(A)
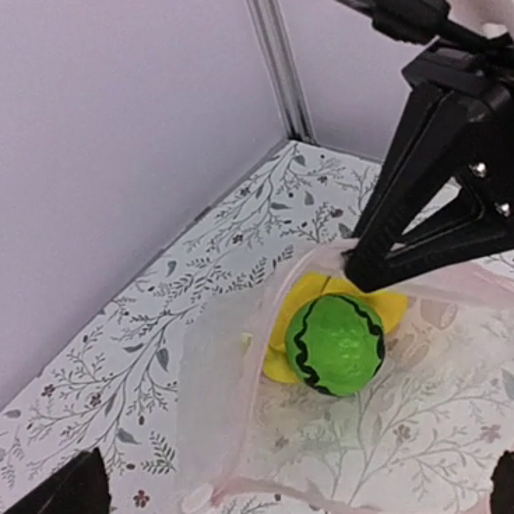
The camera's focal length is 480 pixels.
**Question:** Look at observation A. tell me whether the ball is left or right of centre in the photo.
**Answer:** right

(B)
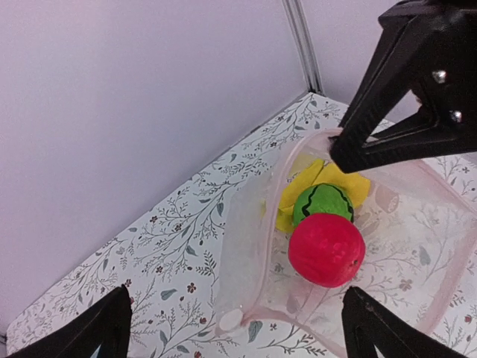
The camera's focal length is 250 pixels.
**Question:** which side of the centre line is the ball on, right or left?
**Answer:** right

